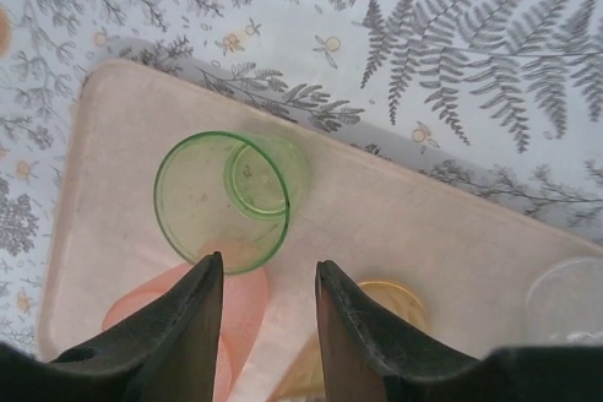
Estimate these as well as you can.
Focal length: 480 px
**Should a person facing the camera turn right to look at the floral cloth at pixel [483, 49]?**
no

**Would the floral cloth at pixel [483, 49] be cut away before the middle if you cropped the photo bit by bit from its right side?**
yes

